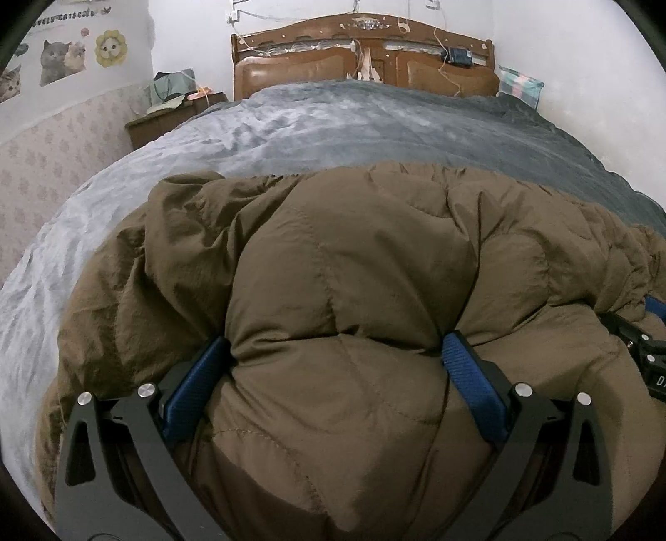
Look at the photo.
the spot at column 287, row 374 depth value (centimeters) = 8.8
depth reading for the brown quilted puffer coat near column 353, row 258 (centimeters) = 10.8
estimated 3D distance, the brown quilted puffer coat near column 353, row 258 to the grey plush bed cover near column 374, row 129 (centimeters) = 53.7
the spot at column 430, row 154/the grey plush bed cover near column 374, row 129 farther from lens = grey plush bed cover near column 374, row 129
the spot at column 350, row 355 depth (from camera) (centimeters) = 9.3
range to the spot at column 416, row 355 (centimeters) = 10.2
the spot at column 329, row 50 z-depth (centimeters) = 107.9
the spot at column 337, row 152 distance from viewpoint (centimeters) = 41.8
